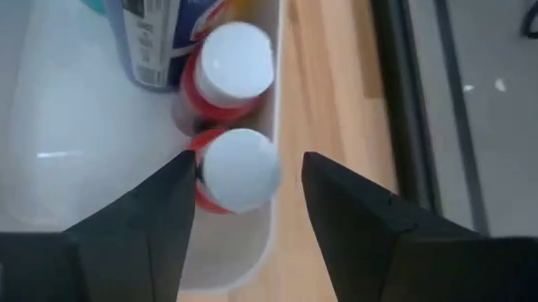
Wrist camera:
Operator: Which of the purple-blue paint bottle near (161, 4) or the small bottle near (237, 152) would a wiper moving upward from the image's bottom border reach sooner?
Robot: the small bottle
Operator: If each object's y is its pixel distance from the top edge of the image, which is nearer zero, the purple-blue paint bottle near (161, 4) or the small bottle near (237, 152)?
Robot: the purple-blue paint bottle
